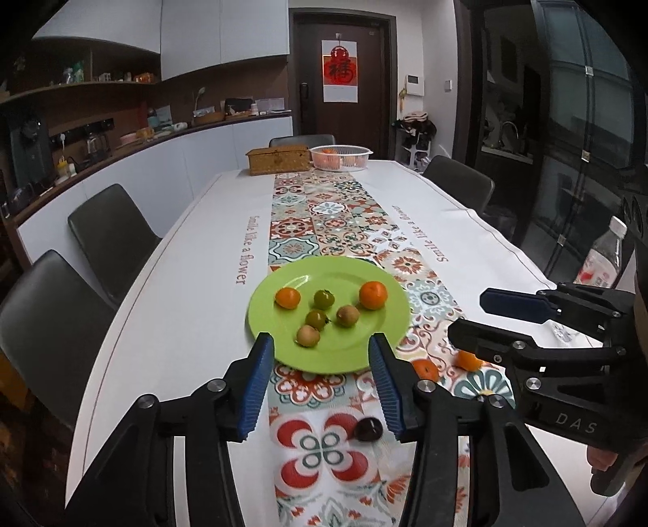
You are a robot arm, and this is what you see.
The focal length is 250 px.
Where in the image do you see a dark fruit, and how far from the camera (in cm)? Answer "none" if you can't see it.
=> [369, 429], 19.9 cm
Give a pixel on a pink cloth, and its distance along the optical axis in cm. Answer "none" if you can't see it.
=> none
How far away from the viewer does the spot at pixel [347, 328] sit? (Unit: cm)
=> 31.8 cm.
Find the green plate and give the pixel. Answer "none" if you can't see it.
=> [357, 361]
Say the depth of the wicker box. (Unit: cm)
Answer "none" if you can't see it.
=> 92.4 cm.
